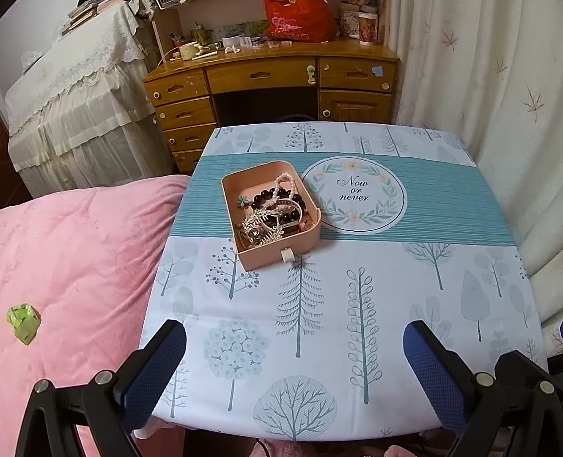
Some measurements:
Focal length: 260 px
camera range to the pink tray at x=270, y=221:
40 cm.
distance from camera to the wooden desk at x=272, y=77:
101 cm.
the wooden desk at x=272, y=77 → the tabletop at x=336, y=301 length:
103 cm.
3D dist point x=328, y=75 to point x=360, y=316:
102 cm.
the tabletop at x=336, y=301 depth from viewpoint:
34 cm.
